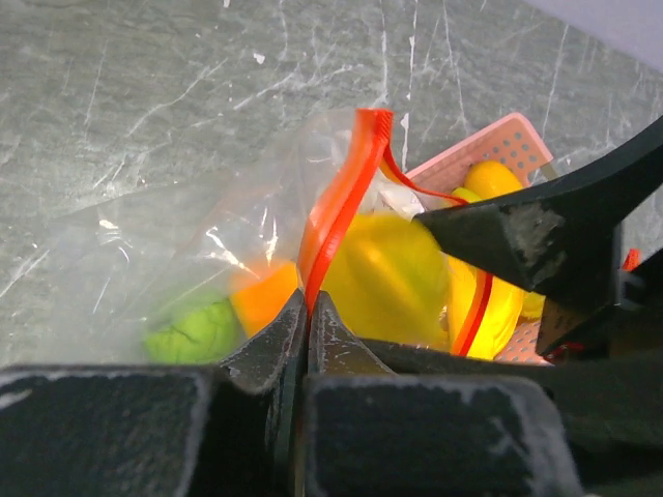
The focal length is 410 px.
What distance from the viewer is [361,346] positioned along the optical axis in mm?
100

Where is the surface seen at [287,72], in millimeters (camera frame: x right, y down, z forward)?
(-46, -191, 432)

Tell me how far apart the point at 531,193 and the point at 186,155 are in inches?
11.82

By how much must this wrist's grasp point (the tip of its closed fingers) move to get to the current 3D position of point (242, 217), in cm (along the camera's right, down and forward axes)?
(-8.2, -5.0, 22.6)

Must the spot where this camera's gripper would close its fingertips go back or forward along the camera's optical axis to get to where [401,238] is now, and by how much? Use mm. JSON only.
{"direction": "forward", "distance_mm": 49}

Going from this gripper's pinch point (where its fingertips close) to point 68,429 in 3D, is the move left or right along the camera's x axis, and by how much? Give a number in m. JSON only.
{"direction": "left", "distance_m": 0.021}

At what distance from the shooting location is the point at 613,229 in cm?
17.2

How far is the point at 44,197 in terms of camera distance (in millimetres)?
323

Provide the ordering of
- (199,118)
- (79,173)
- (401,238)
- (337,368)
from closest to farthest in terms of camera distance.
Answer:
(337,368) < (401,238) < (79,173) < (199,118)

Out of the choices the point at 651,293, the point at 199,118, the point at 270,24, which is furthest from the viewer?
the point at 270,24

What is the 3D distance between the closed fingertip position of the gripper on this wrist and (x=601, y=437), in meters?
0.087

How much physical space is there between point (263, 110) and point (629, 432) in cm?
39.5

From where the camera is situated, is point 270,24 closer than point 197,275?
No

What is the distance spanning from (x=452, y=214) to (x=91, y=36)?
1.211ft

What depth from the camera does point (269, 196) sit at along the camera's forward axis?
0.389m

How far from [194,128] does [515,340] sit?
37.2cm

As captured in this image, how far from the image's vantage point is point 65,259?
1.047 feet

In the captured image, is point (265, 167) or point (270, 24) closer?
point (265, 167)

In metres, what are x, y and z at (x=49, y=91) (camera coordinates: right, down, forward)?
(-0.241, -0.137, 0.343)

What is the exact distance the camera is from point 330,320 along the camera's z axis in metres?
0.120

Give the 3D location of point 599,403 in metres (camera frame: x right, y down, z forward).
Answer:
(0.063, 0.036, 0.094)

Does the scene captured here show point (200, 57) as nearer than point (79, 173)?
No

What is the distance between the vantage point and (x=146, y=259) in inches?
13.40

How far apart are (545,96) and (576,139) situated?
0.250 ft

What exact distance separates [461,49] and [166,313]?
0.490 m

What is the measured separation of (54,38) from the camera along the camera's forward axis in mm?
354

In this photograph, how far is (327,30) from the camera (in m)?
0.464
